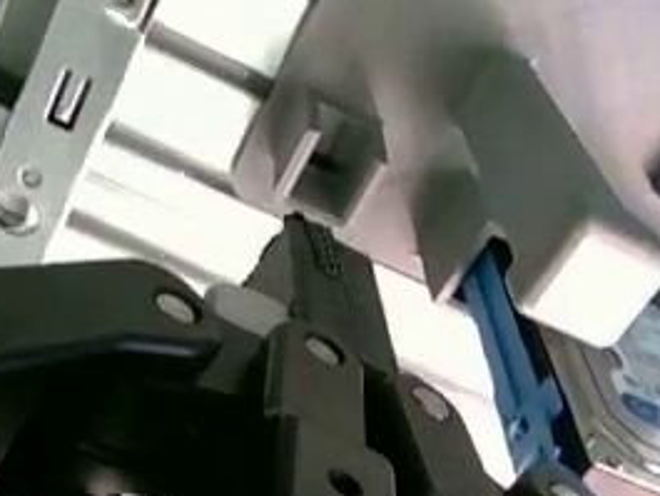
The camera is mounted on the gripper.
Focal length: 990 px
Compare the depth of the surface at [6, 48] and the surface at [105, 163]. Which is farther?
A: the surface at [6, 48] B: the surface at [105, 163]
B
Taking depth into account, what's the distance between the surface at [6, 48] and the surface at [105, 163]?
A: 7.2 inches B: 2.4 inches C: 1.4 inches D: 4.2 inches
A
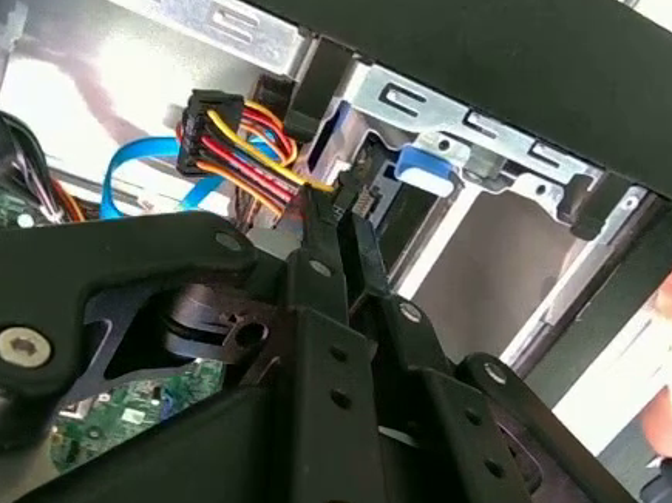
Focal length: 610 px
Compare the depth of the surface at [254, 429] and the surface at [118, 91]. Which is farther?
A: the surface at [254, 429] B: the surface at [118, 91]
B
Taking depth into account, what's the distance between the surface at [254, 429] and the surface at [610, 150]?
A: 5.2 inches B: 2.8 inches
A
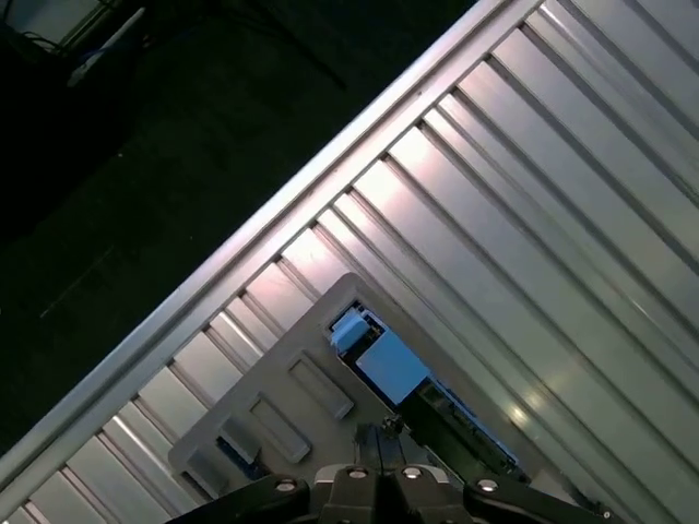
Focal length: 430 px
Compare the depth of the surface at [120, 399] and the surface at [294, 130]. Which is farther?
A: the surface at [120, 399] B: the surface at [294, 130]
B
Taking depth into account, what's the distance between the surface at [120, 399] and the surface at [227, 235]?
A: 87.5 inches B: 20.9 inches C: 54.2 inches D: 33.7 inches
D
